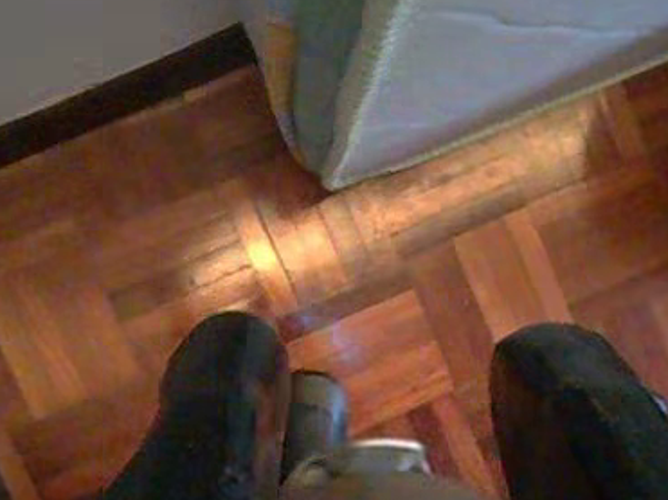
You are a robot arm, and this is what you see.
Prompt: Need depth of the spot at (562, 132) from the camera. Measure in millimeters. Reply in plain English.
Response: The z-distance from the camera to the spot at (562, 132) is 694 millimeters.

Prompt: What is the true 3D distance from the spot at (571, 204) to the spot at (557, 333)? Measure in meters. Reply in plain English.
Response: As the crow flies, the spot at (571, 204) to the spot at (557, 333) is 0.632 meters.

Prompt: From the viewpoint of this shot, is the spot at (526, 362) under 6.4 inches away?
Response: yep

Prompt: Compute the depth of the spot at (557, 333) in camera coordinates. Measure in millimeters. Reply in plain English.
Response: From where the picture was taken, the spot at (557, 333) is about 97 millimeters away.

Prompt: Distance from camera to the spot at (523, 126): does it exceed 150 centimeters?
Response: nope

